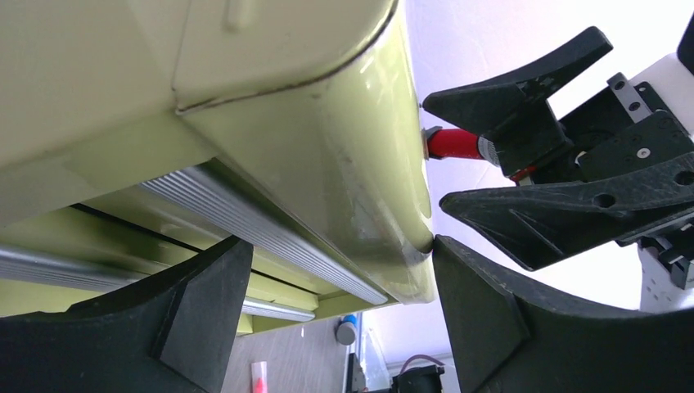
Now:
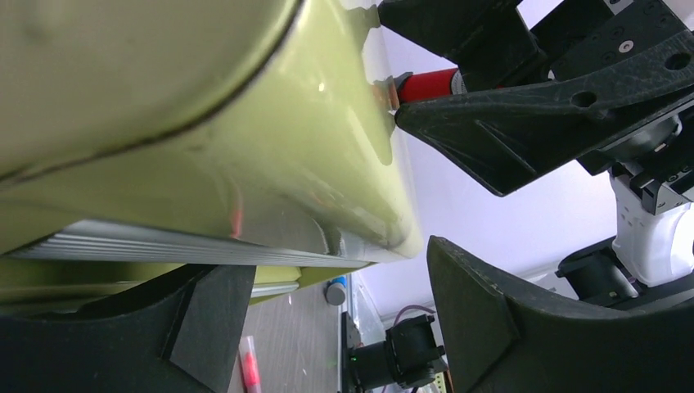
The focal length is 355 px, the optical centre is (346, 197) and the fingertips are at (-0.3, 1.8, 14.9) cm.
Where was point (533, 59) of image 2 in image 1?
[561, 146]
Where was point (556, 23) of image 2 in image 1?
[582, 117]
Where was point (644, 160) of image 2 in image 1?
[671, 237]
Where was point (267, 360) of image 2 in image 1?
[276, 389]
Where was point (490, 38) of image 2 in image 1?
[522, 123]
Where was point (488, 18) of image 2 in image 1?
[521, 107]
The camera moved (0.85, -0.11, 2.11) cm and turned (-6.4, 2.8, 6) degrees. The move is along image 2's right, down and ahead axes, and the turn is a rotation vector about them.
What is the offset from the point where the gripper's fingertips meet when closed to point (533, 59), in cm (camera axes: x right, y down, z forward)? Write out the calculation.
In image 1: (561, 146)
Lens distortion: too large to triangulate
Depth by eye ≈ 20.8 cm
Right of the camera = (x - centre x) × depth / focal length = (533 - 346) × 20.8 / 355 = 11.0 cm
Down from the camera = (y - centre y) × depth / focal length = (59 - 197) × 20.8 / 355 = -8.1 cm
From the fingertips = (right, down, depth) - fingertips = (11.0, -8.1, 20.8) - (-0.3, 1.8, 14.9) = (11.3, -9.9, 5.9) cm
Is that point where the fingertips would close? no
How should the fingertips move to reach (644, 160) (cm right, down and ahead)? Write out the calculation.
In image 1: (671, 237)
Lens distortion: small
Without the rotation = (671, 237) rotated by (6.4, -2.8, -6) degrees = (640, 165)
Disparity in y = 165 - 160 = 5 px, too small to triangulate
Depth by eye ≈ 25.8 cm
Right of the camera ≈ 22.0 cm
Down from the camera ≈ -2.7 cm
From the fingertips = (right, down, depth) - fingertips = (22.0, -2.7, 25.8) - (-0.3, 1.8, 14.9) = (22.3, -4.5, 10.9) cm
Is that point where the fingertips would close? no
